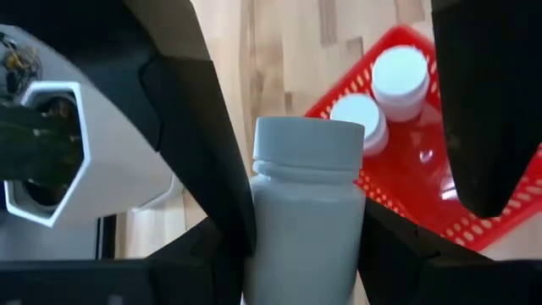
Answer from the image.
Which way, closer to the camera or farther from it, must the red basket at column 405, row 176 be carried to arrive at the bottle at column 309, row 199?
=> closer
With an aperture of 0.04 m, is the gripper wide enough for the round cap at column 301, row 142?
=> yes
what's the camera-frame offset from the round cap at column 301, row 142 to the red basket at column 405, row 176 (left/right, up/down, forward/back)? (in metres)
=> 0.111 m right; 0.023 m down; 0.165 m forward
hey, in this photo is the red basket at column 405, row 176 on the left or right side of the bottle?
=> right
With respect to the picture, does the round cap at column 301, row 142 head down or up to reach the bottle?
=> down
